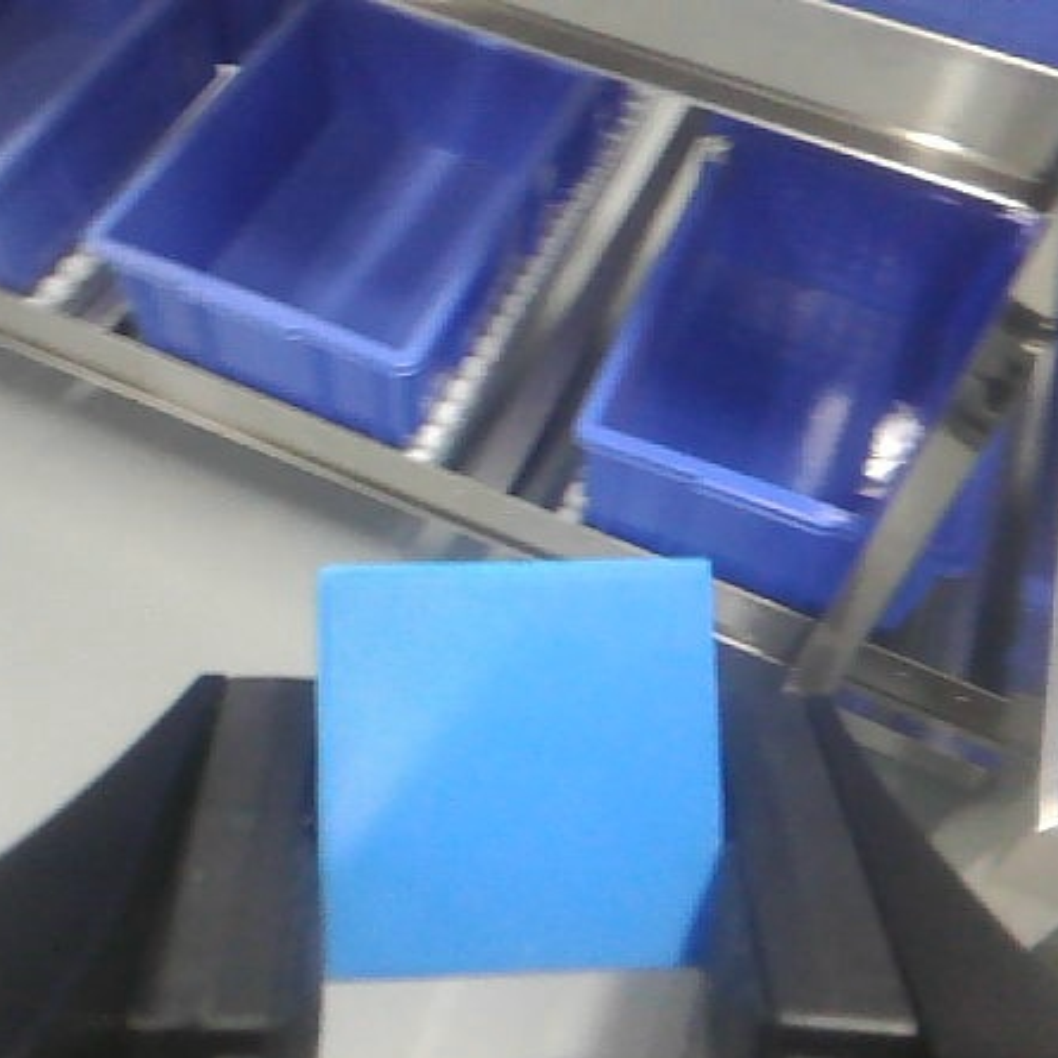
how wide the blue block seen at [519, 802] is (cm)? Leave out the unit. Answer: 3.6
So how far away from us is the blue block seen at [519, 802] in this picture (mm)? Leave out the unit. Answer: 105
